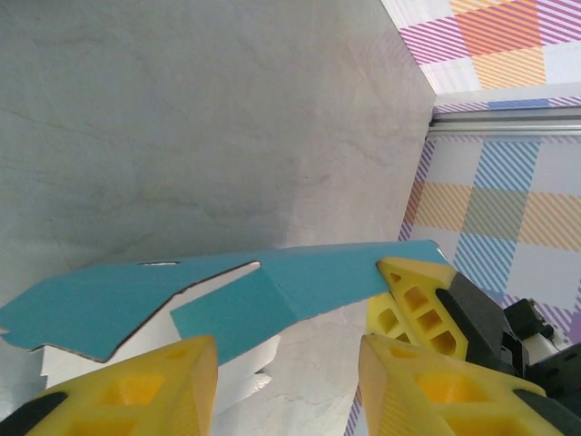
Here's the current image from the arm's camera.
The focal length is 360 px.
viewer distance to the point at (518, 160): 61.2 centimeters.
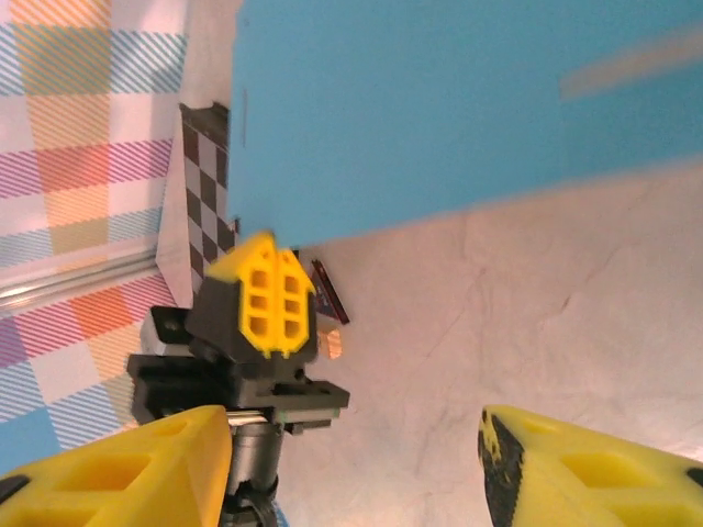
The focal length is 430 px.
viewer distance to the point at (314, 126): 20.3 centimeters.
